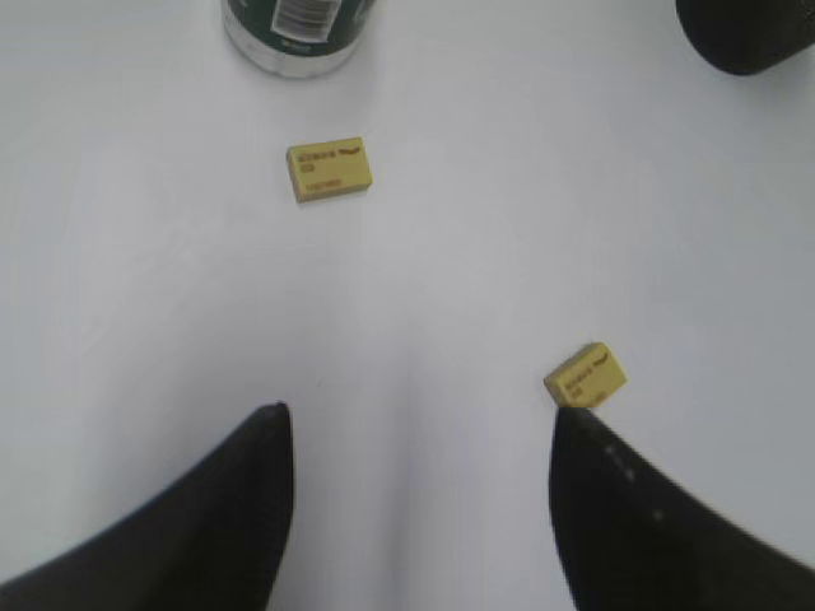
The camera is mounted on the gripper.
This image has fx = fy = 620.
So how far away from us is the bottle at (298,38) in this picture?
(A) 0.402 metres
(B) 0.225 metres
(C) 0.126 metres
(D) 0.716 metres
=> B
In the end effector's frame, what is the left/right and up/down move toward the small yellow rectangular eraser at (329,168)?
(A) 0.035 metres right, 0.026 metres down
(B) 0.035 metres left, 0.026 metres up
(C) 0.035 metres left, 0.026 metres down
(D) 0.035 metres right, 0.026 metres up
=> B
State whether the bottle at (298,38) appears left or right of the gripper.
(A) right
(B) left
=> B
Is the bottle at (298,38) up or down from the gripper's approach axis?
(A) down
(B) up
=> B
